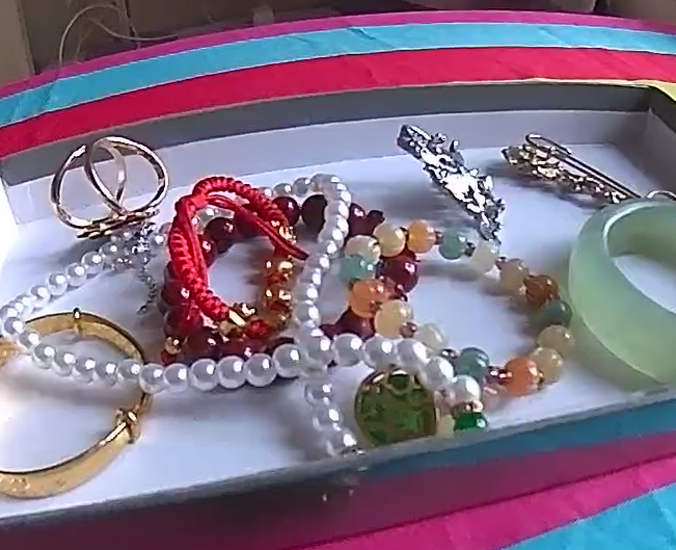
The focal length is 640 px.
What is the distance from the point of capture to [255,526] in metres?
0.118

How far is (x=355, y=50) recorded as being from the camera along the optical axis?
15.82 inches

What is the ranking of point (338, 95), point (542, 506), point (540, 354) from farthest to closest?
point (338, 95) > point (540, 354) > point (542, 506)

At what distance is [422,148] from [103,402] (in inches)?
5.30

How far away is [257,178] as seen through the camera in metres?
0.254

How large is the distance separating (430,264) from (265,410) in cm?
7.6

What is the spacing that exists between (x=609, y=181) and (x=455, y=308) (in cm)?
10.1

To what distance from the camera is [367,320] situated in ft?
0.554

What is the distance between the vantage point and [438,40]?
0.424 m

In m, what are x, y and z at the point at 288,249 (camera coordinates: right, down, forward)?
(-0.016, -0.008, 0.202)

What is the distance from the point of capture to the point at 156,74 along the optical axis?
38.9cm

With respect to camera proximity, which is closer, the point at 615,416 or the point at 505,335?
the point at 615,416

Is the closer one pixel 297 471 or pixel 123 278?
pixel 297 471

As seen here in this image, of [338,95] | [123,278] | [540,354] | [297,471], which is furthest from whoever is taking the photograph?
[338,95]

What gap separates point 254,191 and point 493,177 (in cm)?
9.7

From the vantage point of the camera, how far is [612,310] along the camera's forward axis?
0.543 ft

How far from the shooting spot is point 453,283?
7.77 inches

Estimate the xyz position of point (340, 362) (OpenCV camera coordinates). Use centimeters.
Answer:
(0.0, 2.0, 14.7)

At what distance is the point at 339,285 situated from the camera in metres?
0.184

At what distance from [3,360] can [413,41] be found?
341 millimetres

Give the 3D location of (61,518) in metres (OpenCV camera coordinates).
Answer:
(-0.052, 0.042, 0.105)

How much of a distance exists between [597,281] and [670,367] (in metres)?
0.032

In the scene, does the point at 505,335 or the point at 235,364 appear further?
the point at 505,335
